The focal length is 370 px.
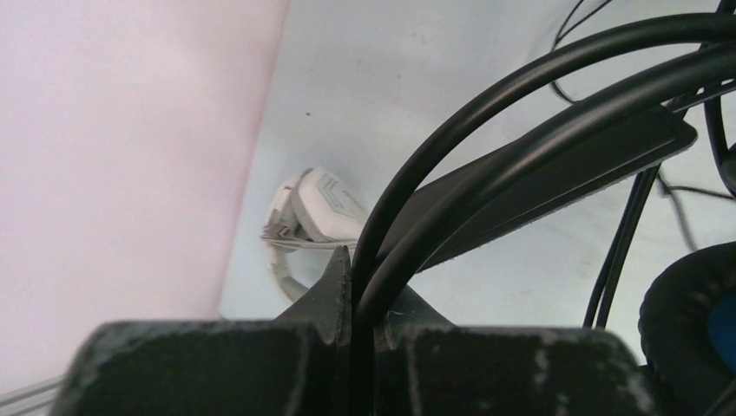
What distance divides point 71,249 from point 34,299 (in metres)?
0.08

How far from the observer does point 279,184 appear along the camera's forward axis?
0.63m

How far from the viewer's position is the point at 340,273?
0.11 meters

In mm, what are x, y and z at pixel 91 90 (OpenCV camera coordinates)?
(-342, -145, 453)

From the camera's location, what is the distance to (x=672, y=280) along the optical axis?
0.16m

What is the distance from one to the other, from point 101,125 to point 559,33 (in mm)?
554

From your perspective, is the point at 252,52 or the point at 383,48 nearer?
the point at 383,48

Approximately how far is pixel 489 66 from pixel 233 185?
471 millimetres

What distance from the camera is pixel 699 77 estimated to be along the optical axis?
0.07 m

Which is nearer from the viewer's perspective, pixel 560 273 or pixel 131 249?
pixel 560 273

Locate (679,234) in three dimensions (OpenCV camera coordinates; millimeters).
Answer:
(279, 23, 334)

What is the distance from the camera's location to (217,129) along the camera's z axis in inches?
23.68

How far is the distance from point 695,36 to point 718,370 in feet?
0.42

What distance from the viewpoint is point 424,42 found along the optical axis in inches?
18.39

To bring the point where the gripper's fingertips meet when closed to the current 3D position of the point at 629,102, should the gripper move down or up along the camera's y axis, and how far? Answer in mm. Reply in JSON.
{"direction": "up", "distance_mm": 39}

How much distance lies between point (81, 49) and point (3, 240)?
248 mm

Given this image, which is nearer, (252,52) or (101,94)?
(101,94)

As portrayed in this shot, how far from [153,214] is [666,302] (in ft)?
2.05

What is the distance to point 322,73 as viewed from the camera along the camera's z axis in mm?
565

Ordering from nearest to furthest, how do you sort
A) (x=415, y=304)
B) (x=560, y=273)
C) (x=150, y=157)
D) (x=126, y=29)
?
(x=415, y=304) → (x=560, y=273) → (x=126, y=29) → (x=150, y=157)

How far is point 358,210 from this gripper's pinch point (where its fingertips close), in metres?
0.34

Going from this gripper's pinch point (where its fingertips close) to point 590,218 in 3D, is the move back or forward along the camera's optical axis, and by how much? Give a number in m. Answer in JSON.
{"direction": "forward", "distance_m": 0.223}

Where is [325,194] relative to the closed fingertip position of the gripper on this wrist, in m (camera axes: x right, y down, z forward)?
(-0.054, -0.035, 0.313)

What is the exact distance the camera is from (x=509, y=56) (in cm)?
41.0

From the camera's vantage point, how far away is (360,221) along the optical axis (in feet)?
1.57

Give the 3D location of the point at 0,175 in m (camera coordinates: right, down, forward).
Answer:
(-0.421, -0.038, 0.421)

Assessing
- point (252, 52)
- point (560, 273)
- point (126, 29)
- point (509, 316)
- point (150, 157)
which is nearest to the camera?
point (560, 273)
